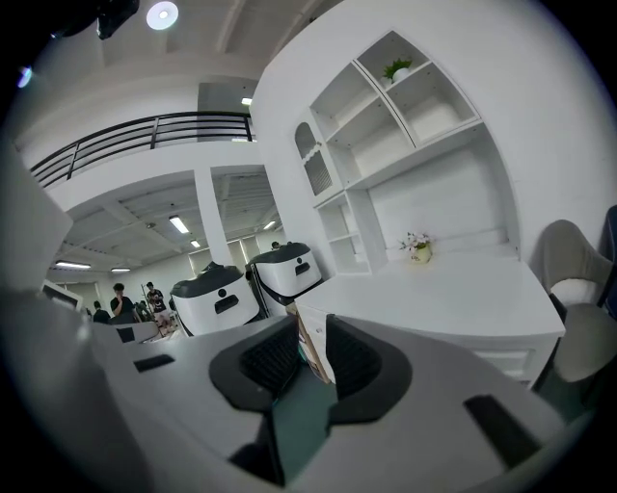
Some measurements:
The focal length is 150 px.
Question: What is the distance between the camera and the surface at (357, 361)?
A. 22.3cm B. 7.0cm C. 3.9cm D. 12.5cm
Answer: B

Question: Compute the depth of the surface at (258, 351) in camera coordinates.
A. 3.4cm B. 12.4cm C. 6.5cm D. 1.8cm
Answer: C

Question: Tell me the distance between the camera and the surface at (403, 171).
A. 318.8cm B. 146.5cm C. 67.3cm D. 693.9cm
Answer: C

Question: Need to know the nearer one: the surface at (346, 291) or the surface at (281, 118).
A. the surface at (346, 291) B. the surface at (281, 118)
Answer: A

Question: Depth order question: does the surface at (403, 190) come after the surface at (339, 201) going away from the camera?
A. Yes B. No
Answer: B

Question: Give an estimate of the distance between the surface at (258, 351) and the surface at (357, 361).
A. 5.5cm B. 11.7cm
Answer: A

